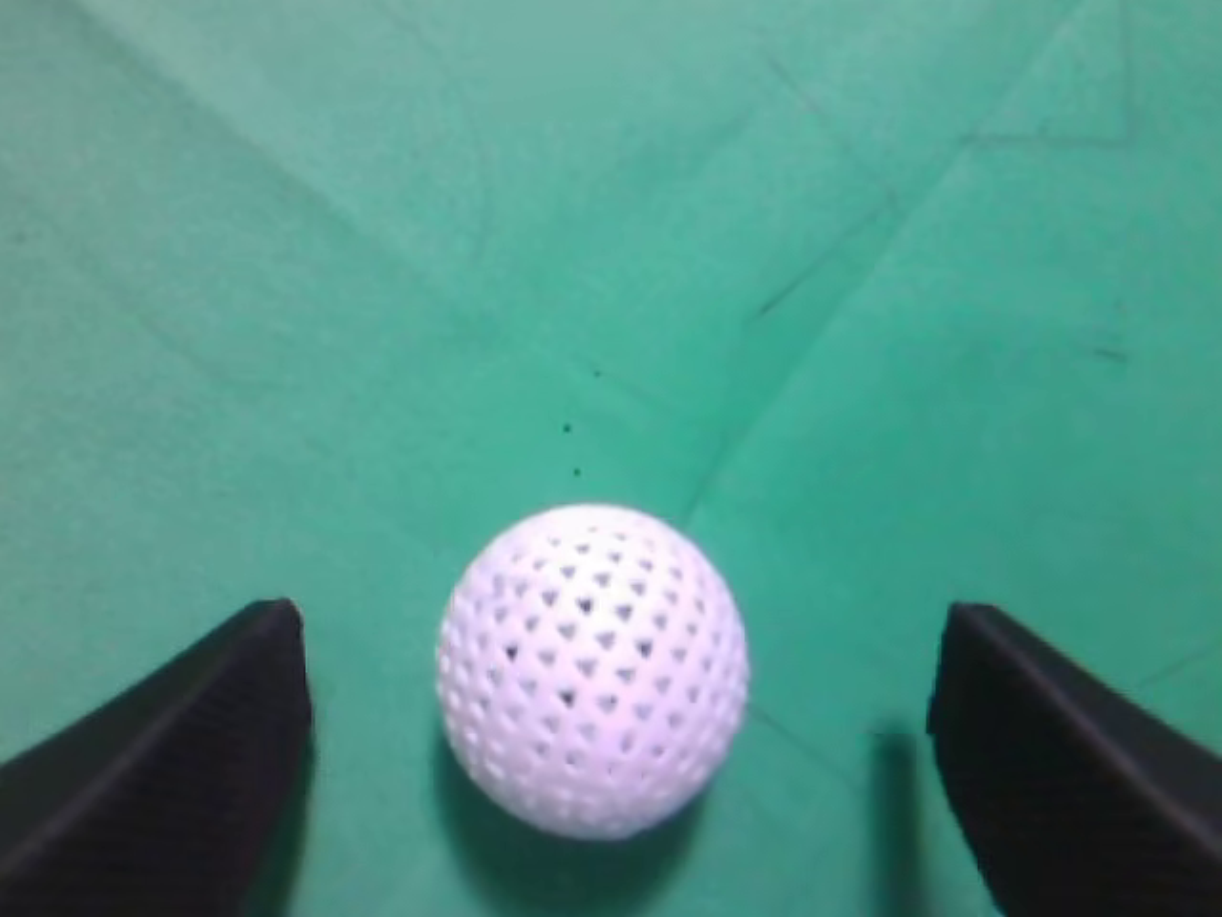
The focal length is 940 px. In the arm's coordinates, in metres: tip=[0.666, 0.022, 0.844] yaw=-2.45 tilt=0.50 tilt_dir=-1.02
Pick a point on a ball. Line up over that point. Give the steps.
Ball: pixel (594, 671)
Going straight down, the gripper lands at: (629, 674)
Gap right in the picture ≈ -0.004 m
Gap up in the picture ≈ 0.002 m
Picture right, in the arm's axes = (cos(yaw), sin(yaw)) = (cos(-2.45), sin(-2.45)) = (-0.770, -0.638)
Picture up, in the arm's axes = (-sin(yaw), cos(yaw)) = (0.638, -0.770)
Move = gap right * picture right + gap up * picture up = -0.004 * (-0.770, -0.638) + 0.002 * (0.638, -0.770) = (0.004, 0.001) m
Target = tip + move = (0.666, 0.022) + (0.004, 0.001) = (0.670, 0.023) m
Distance to move = sqrt(0.004^2 + 0.001^2) = 0.004 m
Lined up before the move (within 0.02 m)? 0.004 < 0.02, so yes
